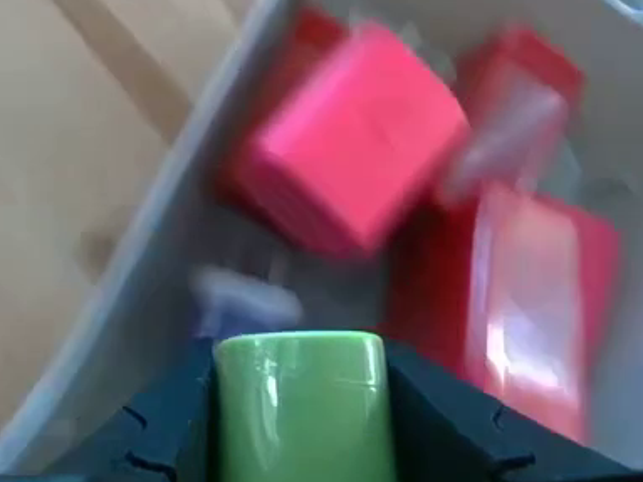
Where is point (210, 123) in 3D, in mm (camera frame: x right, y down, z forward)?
(-35, -37, 169)

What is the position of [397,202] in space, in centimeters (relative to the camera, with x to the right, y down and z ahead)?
(1.5, -0.8, 11.7)

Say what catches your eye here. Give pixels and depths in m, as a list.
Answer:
- translucent bin (126, 318): 0.150 m
- pink block (358, 136): 0.115 m

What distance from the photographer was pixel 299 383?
8.0 centimetres

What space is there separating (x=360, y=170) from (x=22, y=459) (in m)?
0.116

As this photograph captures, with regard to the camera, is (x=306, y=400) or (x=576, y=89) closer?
(x=306, y=400)

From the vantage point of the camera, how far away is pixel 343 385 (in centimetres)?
8.1

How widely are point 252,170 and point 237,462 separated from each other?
0.210 ft

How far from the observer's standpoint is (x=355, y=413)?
0.080m

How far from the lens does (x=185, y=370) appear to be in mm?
85

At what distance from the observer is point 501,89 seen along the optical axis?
15.8 cm

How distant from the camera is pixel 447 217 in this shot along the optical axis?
0.487 feet

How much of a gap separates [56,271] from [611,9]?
0.548 feet

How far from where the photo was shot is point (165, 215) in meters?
0.159

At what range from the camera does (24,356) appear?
0.458 ft

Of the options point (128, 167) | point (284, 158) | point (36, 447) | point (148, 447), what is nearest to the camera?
point (148, 447)

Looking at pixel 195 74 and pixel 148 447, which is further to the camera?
pixel 195 74

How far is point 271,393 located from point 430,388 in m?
0.024
